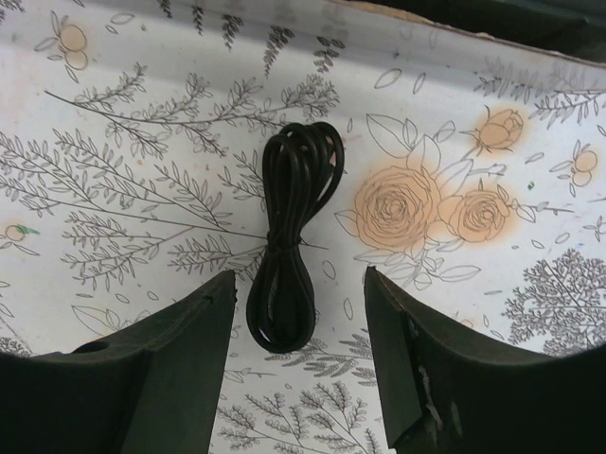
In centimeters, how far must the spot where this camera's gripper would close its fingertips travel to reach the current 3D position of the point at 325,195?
3.8

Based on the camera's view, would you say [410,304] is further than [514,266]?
No

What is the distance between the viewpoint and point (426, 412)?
0.08m

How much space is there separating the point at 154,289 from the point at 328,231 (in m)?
0.09

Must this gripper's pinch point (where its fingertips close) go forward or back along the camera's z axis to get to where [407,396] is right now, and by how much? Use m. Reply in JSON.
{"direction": "back", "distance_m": 0.059}

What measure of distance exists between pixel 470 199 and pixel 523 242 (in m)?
0.04

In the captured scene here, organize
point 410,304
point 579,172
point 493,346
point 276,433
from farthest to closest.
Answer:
point 276,433 → point 579,172 → point 410,304 → point 493,346

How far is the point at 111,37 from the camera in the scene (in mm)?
148

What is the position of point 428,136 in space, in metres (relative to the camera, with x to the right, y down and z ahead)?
(0.055, -0.042, 0.164)

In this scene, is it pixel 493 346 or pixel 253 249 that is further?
pixel 253 249

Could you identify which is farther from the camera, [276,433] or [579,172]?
[276,433]

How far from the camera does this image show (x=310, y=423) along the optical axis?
0.22m

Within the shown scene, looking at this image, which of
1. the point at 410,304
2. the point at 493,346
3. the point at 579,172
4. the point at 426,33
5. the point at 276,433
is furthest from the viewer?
the point at 276,433

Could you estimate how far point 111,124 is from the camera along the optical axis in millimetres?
159

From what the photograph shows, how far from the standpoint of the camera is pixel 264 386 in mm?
207

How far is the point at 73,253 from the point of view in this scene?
0.585ft

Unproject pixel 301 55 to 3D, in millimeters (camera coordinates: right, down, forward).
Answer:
(-1, -72, 152)

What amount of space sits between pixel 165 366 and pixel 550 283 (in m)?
0.19

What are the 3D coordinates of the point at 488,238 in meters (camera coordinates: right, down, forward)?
(0.090, 0.004, 0.181)

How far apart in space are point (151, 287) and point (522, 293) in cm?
18.9

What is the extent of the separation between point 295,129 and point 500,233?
0.366 ft

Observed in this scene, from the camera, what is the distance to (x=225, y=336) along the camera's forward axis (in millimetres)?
129

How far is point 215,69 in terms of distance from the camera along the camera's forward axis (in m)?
0.15

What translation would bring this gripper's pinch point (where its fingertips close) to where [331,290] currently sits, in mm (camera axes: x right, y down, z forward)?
(16, 11, 39)

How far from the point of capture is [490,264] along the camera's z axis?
18.5 cm

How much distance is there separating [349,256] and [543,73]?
115 mm

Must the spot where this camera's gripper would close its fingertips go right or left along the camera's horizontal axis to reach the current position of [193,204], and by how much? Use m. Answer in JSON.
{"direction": "left", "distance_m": 0.049}
